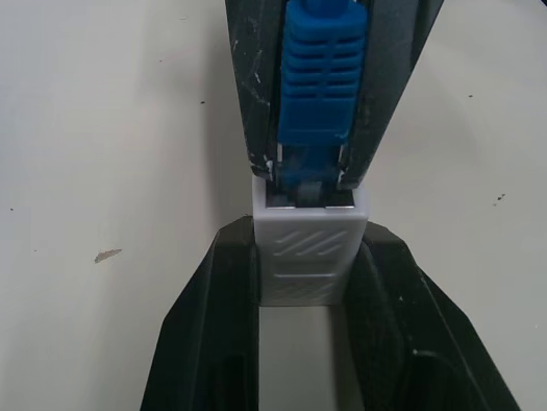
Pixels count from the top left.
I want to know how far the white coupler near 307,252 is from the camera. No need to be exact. About 79 mm.
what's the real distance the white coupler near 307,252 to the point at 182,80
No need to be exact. approx 97 mm
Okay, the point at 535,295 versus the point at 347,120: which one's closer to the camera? the point at 347,120
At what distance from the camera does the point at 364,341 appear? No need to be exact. The camera is 76 mm from the point at 364,341.
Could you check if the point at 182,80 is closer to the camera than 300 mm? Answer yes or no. yes
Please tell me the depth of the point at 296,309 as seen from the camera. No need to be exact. The point at 296,309 sits about 94 mm away.
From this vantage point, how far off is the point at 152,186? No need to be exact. Looks like 117 mm.
